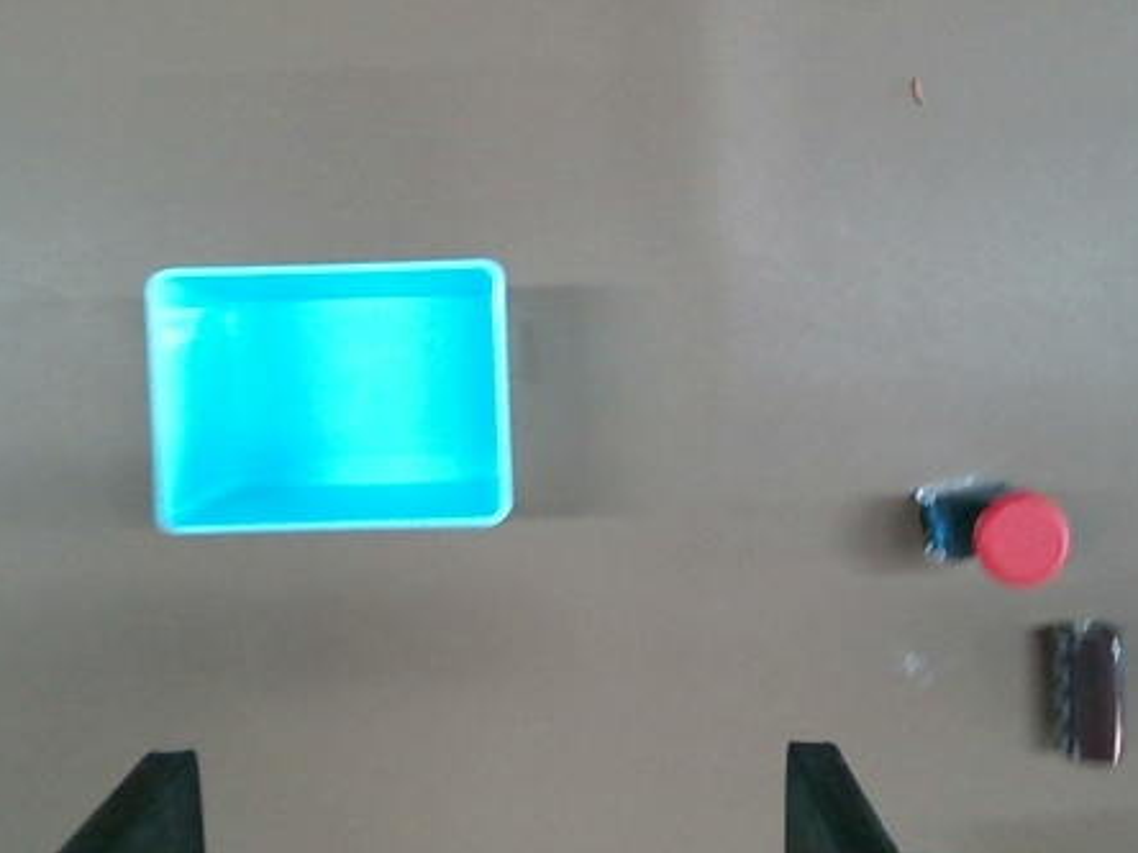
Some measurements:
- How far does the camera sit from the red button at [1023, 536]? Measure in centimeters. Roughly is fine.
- 40 cm
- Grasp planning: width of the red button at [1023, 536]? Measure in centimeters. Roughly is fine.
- 4 cm
